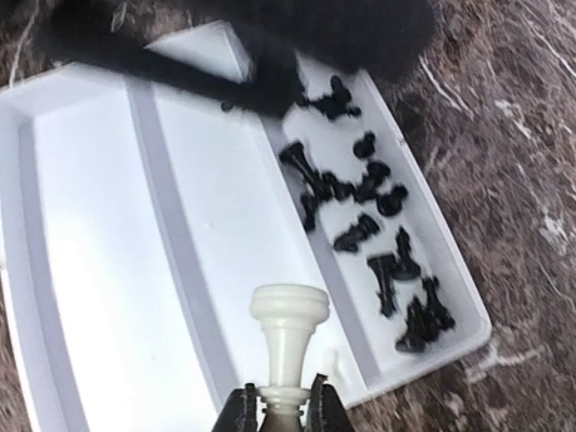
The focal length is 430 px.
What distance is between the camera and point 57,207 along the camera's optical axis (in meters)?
0.27

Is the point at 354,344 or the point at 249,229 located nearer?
the point at 354,344

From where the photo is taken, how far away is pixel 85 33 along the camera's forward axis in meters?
0.10

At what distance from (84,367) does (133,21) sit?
289 millimetres

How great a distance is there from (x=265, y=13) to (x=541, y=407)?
321 mm

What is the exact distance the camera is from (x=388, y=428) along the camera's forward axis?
0.25m

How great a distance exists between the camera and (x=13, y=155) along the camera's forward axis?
27.0 cm

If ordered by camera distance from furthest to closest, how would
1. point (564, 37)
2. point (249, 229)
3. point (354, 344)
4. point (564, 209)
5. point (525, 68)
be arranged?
point (564, 37) > point (525, 68) > point (564, 209) > point (249, 229) > point (354, 344)

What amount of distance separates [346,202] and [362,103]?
0.07 m

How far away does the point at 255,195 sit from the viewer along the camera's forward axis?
28.8 cm

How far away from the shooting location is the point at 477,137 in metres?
0.33

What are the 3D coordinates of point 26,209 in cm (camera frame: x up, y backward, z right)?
(0.2, -26.8, -18.5)

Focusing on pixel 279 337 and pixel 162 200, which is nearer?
pixel 279 337

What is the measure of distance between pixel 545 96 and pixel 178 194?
0.34 metres

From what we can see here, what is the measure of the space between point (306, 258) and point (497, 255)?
5.70 inches

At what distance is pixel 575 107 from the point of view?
0.35 m

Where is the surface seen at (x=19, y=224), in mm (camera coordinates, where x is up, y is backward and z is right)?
(-8, -254, -182)

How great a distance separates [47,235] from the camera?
10.47 inches

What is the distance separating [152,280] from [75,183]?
3.63 inches

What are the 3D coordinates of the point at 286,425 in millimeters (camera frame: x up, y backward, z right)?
(-41, -77, 0)

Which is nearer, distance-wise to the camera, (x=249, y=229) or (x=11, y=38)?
(x=249, y=229)

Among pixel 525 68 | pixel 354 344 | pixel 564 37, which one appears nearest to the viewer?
pixel 354 344

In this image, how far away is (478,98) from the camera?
34.0 cm
